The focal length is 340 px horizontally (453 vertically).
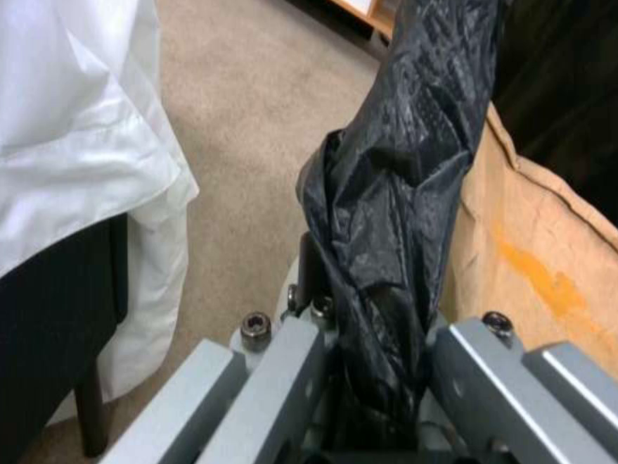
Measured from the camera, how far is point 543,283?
135 mm

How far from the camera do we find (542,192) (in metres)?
0.145

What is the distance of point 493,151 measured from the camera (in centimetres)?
14.2

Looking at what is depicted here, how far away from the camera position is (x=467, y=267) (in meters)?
0.128

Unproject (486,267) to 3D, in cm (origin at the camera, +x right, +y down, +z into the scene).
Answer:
(6.8, 1.0, 12.9)

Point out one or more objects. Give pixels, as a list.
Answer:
- bunched black bag (391,205)

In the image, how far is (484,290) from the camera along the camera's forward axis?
127 millimetres

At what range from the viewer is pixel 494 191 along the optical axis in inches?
5.43

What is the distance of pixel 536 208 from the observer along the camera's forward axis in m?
0.143

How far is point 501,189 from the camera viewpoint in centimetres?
14.1
